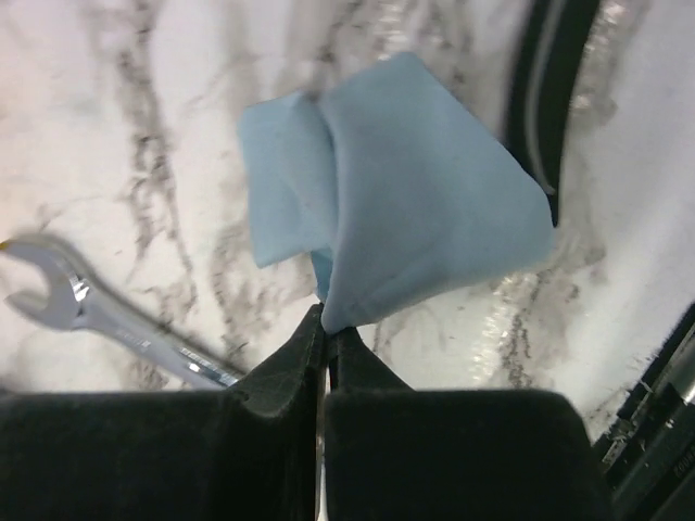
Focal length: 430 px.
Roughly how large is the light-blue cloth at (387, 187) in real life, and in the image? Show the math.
Physical size ≈ 9.4 cm
Endpoints: (252, 235), (503, 147)
Apparent size = √((503 − 252)² + (235 − 147)²) = 266 px
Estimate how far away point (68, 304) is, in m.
0.198
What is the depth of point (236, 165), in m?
0.158
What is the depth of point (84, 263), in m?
0.195
